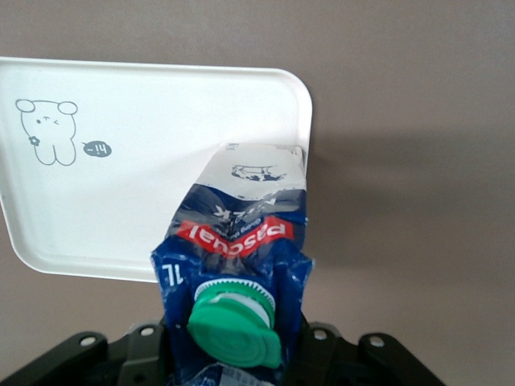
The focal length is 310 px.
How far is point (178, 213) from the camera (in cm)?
13.5
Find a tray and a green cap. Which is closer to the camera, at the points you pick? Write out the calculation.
Tray: pixel (106, 142), depth ~ 29.3 cm
Green cap: pixel (231, 319), depth ~ 10.1 cm
Depths: 10.1 < 29.3
Closer: green cap
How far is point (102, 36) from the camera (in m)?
0.267
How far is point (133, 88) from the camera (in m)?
0.276
